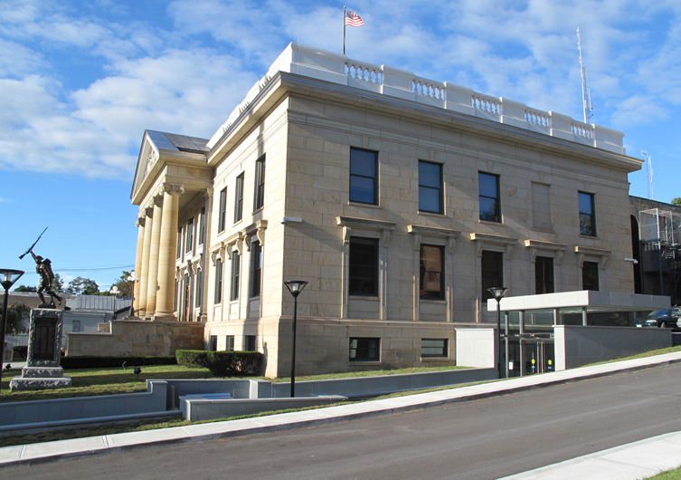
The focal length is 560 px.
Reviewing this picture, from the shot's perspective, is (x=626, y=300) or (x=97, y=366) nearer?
(x=626, y=300)

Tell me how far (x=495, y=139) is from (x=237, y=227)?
1421 centimetres

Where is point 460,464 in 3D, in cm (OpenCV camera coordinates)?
(192, 356, 897)

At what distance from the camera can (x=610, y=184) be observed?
32.7 metres

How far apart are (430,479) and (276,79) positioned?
19.1m

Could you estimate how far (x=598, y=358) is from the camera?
21000mm

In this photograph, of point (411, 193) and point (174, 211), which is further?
point (174, 211)

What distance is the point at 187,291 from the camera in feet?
135

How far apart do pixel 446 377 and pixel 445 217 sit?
8.50 m

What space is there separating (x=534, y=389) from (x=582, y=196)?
19155 millimetres

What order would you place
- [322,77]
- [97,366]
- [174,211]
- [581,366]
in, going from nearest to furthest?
[581,366]
[322,77]
[97,366]
[174,211]

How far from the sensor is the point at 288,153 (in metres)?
23.8

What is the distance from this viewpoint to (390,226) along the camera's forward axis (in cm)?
2498

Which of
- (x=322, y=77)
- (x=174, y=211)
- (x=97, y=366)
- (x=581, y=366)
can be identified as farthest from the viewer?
(x=174, y=211)

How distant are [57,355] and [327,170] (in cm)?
1301

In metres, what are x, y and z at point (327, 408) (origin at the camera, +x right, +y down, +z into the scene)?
(-0.33, 4.38, 14.70)

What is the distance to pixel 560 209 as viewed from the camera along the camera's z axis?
3038 centimetres

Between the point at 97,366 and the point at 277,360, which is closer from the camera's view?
the point at 277,360

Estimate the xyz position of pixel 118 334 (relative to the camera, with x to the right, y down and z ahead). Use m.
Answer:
(-12.57, 5.34, 31.81)

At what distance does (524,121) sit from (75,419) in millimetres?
25199

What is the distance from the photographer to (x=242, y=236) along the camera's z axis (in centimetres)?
2812

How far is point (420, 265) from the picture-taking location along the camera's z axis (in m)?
26.0

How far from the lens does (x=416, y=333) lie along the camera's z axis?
25078mm
